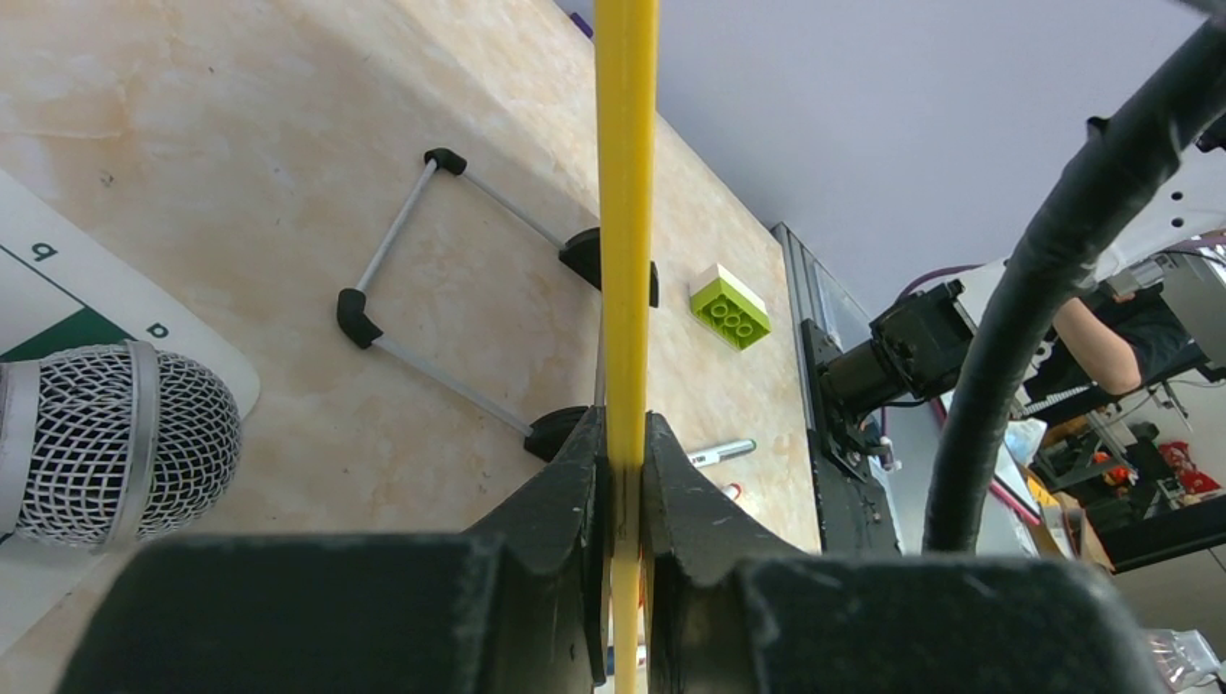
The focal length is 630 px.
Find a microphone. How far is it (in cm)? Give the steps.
Location: (120, 425)
Endpoints: (120, 344), (120, 545)
Apparent size = 545 - 344 = 201 px
Actual size ≈ 4.8 cm
Distance = focal length · actual size / apparent size = 630 · 4.8 / 201 = 15.0 cm
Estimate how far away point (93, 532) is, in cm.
14.2
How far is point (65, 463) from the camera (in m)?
0.135
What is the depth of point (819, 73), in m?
0.724
